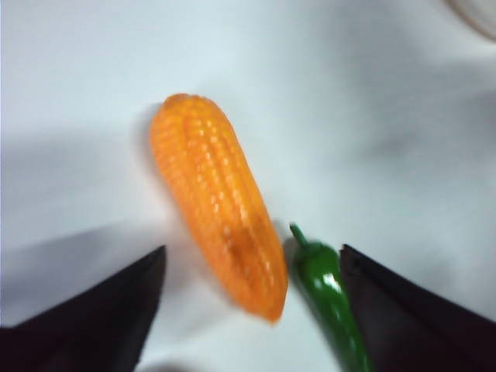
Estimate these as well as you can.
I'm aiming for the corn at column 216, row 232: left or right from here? left
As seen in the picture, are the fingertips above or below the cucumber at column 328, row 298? above
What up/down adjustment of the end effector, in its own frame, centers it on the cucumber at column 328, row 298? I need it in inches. 2.5 inches down
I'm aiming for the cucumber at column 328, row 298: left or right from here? right
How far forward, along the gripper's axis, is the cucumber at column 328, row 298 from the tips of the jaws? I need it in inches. 2.2 inches
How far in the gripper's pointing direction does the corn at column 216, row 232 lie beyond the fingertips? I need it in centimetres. 5.4 centimetres
